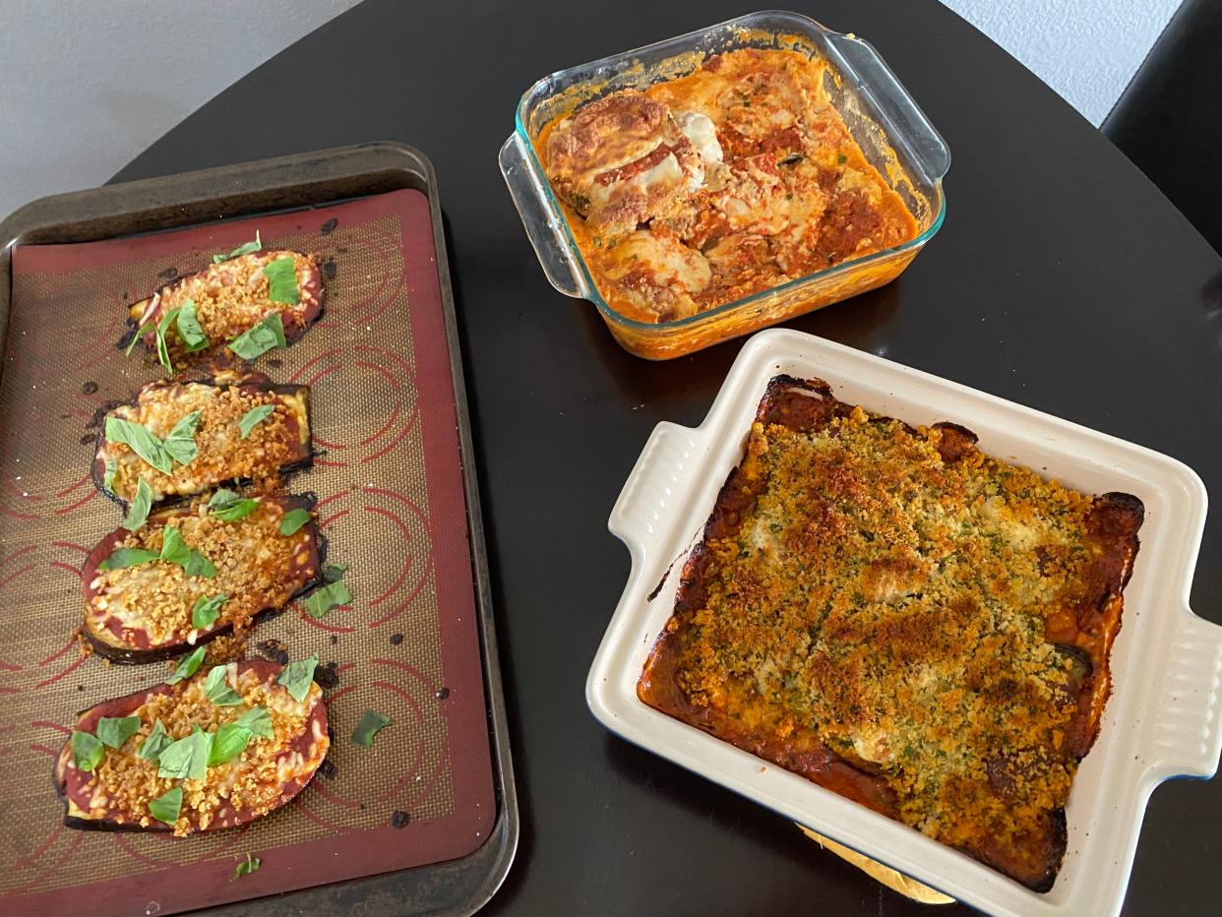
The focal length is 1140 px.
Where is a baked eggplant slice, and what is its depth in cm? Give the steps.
Pixel: (196, 751)
Endpoints: (56, 787), (325, 714)
Size in pixels = √((325 - 56)² + (787 - 714)²) = 279 px
True size ≈ 14.2 cm
Distance = focal length × true size / size in pixels = 1140 × 14.2 / 279 = 58.0 cm
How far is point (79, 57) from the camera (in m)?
0.90
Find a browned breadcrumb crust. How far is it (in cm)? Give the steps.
Pixel: (900, 630)
Endpoints: (721, 502), (1080, 755)
Size in pixels = √((1080 - 721)² + (755 - 502)²) = 439 px
True size ≈ 20.6 cm
Distance = focal length × true size / size in pixels = 1140 × 20.6 / 439 = 53.5 cm
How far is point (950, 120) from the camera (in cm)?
74.9
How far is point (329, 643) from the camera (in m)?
0.61
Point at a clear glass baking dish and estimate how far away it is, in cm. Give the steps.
Pixel: (682, 55)
Endpoints: (514, 202), (943, 144)
Size in pixels = √((943 - 514)² + (202 - 144)²) = 433 px
True size ≈ 25.4 cm
Distance = focal length × true size / size in pixels = 1140 × 25.4 / 433 = 66.9 cm
